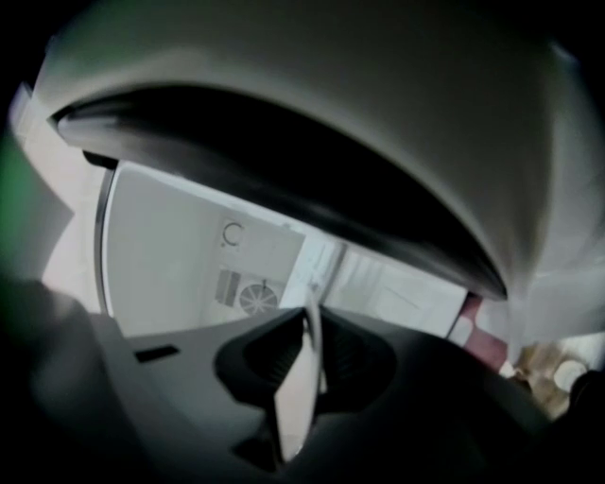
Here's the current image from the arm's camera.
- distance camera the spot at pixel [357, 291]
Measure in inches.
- 12.4 inches, roughly.
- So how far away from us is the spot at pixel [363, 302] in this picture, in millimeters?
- It's roughly 315 millimeters from the lens.
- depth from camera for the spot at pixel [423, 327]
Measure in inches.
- It's roughly 6.5 inches from the lens.
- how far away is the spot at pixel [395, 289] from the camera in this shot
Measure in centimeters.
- That's 24.9 centimeters.
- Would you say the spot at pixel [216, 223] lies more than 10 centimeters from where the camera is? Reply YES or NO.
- YES
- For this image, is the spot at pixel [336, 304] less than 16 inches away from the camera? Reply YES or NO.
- YES
